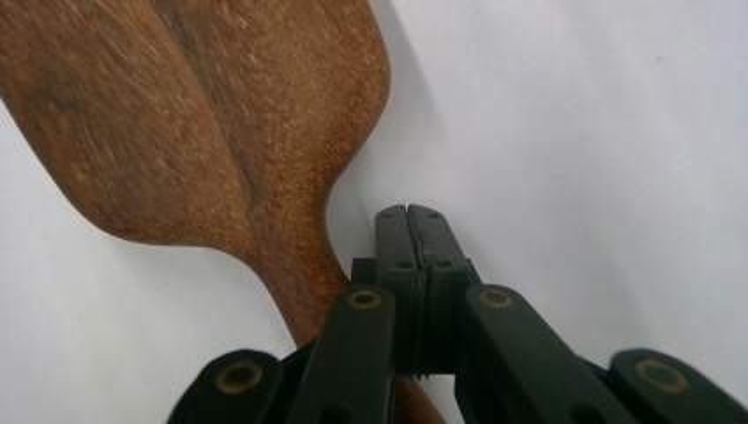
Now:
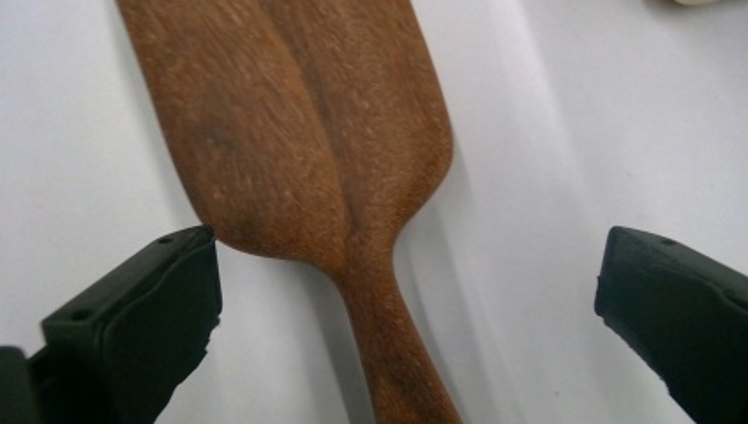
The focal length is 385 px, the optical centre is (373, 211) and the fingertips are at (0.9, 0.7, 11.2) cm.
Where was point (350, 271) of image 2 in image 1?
[263, 252]
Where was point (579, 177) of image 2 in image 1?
[586, 76]
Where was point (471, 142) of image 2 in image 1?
[428, 46]
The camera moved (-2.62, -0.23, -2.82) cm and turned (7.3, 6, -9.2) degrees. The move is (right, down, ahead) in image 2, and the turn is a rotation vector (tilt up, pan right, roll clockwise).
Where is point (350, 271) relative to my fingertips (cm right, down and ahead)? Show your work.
Match in image 1: (263, 252)
Lens distortion: small
Without the rotation = (263, 252) rotated by (-7.3, -6, 9.2) degrees = (206, 282)
Parallax in x = 206 - 350 = -144 px
Pixels from centre = 206 - 373 = -167 px
Depth = (focal length * move right - pixels from centre * move ahead) / parallax = (385 * (-2.62) - (-167) * (-2.82)) / (-144) = (-1008.7 - 470.94) / (-144) = -1479.64 / (-144) = 10.3 cm
Right of the camera = (x - centre x) * depth / focal length = (350 - 373) * 10.3 / 385 = -0.6 cm
Down from the camera = (y - centre y) * depth / focal length = (271 - 211) * 10.3 / 385 = 1.6 cm
Offset = (right, down, depth) - fingertips = (-0.6, 1.6, 10.3) - (0.9, 0.7, 11.2) = (-1.5, 0.9, -0.9) cm
If I closed now, would that point be between the fingertips? yes
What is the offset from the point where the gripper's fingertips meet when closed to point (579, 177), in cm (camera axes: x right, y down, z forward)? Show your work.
Match in image 1: (586, 76)
Lens distortion: small
Without the rotation = (586, 76) rotated by (-7.3, -6, 9.2) degrees = (544, 164)
Parallax in x = 544 - 579 = -35 px
Pixels from centre = 544 - 373 = 171 px
Depth = (focal length * move right - pixels from centre * move ahead) / parallax = (385 * (-2.62) - 171 * (-2.82)) / (-35) = (-1008.7 - (-482.22)) / (-35) = -526.48 / (-35) = 15.0 cm
Right of the camera = (x - centre x) * depth / focal length = (579 - 373) * 15.0 / 385 = 8.0 cm
Down from the camera = (y - centre y) * depth / focal length = (177 - 211) * 15.0 / 385 = -1.3 cm
Offset = (right, down, depth) - fingertips = (8.0, -1.3, 15.0) - (0.9, 0.7, 11.2) = (7.1, -2.0, 3.8) cm
If I closed now, would that point be between the fingertips? no
